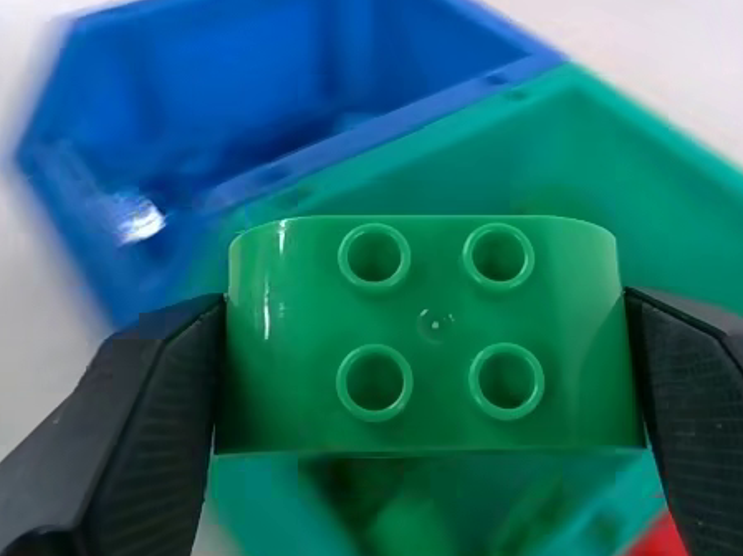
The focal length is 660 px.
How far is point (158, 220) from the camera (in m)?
0.216
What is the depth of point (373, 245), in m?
0.090
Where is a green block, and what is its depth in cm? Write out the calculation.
Pixel: (401, 333)
Opposite edges: (229, 335), (626, 335)
Apparent span = 626 - 229 = 397 px
Actual span ≈ 5.5 cm
Depth = focal length * actual span / apparent span = 660 * 5.5 / 397 = 9.1 cm
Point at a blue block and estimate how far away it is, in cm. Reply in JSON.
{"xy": [192, 101], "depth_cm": 28.0}
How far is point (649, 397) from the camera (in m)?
0.088
